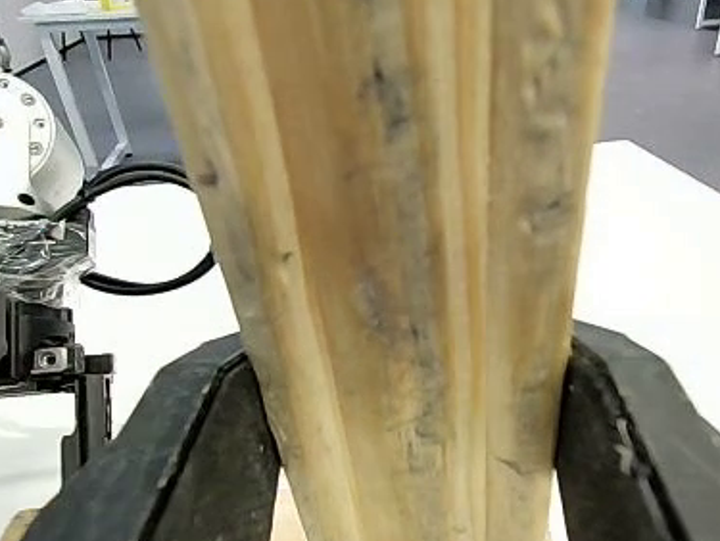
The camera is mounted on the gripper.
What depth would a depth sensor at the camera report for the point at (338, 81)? Maybe 61 mm.
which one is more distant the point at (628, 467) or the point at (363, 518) The more distant is the point at (363, 518).
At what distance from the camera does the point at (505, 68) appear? That's 60 mm.
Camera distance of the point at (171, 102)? Roughly 65 mm from the viewpoint.
